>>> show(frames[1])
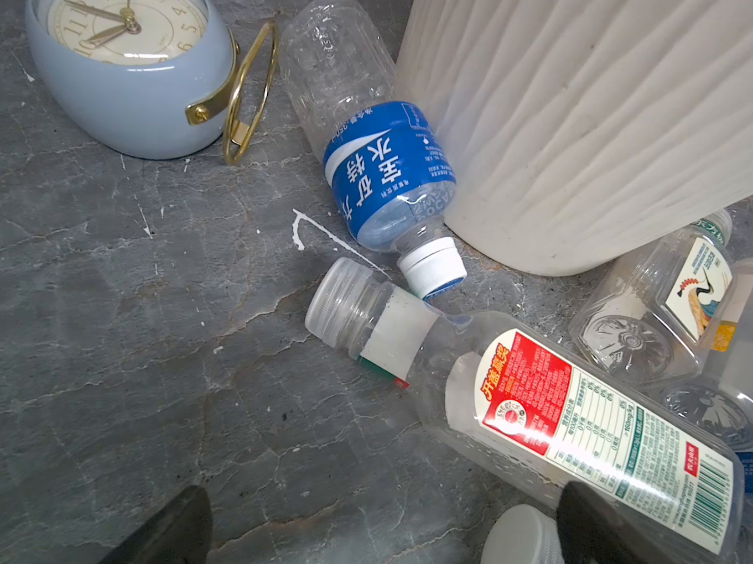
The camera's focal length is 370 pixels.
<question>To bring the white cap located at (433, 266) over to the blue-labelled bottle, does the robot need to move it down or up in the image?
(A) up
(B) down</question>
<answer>(A)</answer>
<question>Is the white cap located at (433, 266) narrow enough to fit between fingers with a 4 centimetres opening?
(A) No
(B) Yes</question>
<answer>(B)</answer>
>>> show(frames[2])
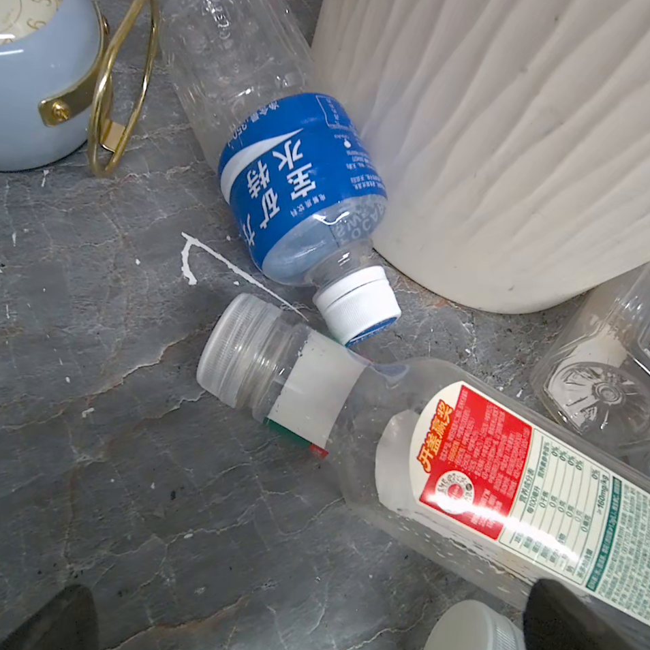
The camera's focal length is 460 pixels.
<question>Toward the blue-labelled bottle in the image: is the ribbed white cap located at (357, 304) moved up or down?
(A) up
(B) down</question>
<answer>(A)</answer>
